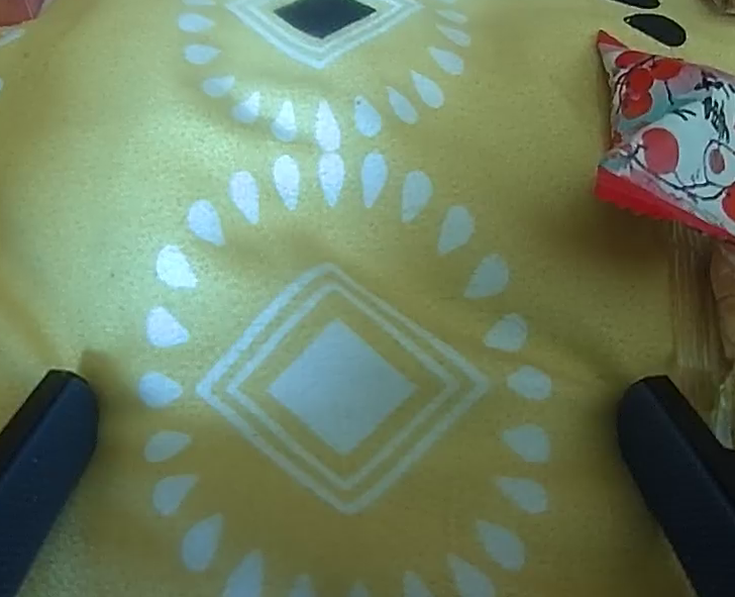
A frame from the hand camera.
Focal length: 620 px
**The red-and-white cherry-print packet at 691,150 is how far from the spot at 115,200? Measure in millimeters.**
108

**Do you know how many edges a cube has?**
Twelve edges

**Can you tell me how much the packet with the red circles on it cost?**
I can't tell what that packet cost just from looking at it.

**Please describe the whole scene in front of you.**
I'm looking down at a yellow cloth printed with pale diamonds and rings of teardrop shapes. A red and white packet with a fruit-like print lies at the upper right, with part of a clear wrapper below it. The dark tips of my gripper show at the lower left and right.

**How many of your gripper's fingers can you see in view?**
I can see two of my gripper's fingers.

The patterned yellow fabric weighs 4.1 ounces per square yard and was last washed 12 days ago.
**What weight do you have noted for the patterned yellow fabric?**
4.1 ounces per square yard

